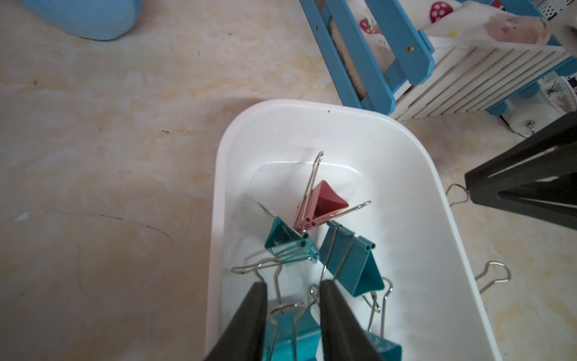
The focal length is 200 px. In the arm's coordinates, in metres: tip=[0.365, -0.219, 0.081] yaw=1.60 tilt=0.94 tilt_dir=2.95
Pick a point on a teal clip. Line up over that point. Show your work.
Teal clip: pixel (291, 331)
Going straight down, the gripper lands at: (263, 287)
Gap right in the image ~ 0.015 m
Gap up in the image ~ -0.022 m
Image right, in the arm's axes = (cos(yaw), sin(yaw)) = (cos(1.60), sin(1.60)) = (-0.029, 1.000)
Image up, in the arm's axes = (-sin(yaw), cos(yaw)) = (-1.000, -0.029)
Move = gap right * image right + gap up * image up = 0.015 * (-0.029, 1.000) + (-0.022) * (-1.000, -0.029) = (0.022, 0.016) m
Goal = tip + move = (0.365, -0.219) + (0.022, 0.016) = (0.387, -0.203) m
Distance to move = sqrt(0.022**2 + 0.016**2) = 0.027 m
Lined up before moving (within 0.02 m)? 0.027 >= 0.02, so no
